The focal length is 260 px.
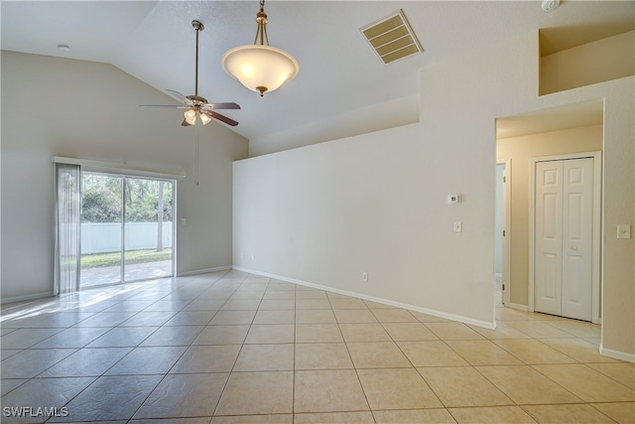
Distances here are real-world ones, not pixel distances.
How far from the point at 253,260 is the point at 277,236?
3.40ft

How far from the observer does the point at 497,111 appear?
305 centimetres

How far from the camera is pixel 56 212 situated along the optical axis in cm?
425

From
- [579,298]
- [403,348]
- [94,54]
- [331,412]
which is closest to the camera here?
[331,412]

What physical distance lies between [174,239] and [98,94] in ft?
9.98

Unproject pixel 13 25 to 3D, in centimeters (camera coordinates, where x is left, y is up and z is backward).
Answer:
(406, 249, -340)

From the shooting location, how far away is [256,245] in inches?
238

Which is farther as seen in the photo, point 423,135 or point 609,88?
point 423,135

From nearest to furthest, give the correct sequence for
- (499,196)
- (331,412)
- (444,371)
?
(331,412)
(444,371)
(499,196)

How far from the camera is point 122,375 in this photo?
2.21m

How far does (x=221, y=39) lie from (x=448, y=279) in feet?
15.0

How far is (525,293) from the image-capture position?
3.81m

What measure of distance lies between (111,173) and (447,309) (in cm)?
627

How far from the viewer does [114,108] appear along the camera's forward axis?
4.84m

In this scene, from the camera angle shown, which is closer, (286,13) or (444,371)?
(444,371)

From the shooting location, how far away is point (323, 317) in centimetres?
351

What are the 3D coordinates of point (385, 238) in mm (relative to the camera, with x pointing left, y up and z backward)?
(-1064, -419, -3994)

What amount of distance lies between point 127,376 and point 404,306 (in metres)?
3.35

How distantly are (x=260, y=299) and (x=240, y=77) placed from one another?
11.1 ft

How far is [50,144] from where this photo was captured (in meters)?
4.23

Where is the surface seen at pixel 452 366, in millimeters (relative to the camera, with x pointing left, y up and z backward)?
(-1246, -1424, -2348)

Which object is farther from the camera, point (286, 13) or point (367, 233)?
point (367, 233)

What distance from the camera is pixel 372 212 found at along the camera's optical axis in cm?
412
